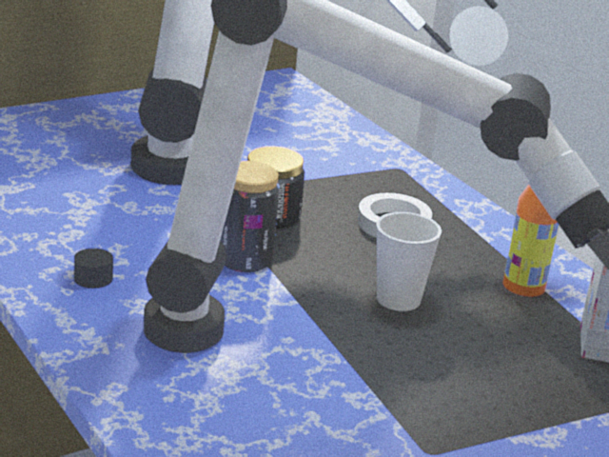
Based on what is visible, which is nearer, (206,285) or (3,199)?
(206,285)

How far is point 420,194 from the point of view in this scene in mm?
1912

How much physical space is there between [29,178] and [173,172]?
215 mm

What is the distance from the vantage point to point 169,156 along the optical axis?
1.868 m

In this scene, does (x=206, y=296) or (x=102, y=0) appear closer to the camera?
(x=206, y=296)

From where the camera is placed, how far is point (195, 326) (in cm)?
146.4

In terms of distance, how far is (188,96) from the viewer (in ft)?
5.923

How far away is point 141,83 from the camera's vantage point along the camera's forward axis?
7.185ft

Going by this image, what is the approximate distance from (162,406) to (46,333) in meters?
0.200

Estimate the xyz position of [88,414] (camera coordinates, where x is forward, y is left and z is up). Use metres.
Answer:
(1.353, 0.238, -0.205)

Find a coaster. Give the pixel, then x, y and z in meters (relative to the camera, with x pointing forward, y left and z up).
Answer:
(479, 35), at (1.808, -0.257, 0.284)

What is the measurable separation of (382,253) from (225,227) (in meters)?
0.214

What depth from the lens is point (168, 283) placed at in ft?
4.713

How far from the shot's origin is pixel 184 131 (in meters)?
1.832

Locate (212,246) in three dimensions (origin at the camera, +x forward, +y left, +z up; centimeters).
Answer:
(143.4, 10.7, -2.1)

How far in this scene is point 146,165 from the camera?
185.7 cm

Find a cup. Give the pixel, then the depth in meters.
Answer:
(404, 258), 1.555 meters

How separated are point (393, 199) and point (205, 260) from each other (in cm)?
48.0

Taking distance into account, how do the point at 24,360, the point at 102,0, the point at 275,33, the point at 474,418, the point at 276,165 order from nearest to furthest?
the point at 275,33 < the point at 474,418 < the point at 276,165 < the point at 102,0 < the point at 24,360
